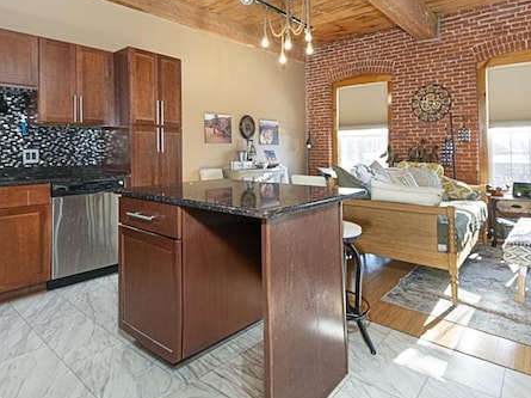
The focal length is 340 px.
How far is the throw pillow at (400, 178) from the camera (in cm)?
397.5
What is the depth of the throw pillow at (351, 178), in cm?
315.8
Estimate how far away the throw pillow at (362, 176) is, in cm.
313.7
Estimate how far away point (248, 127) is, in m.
5.273
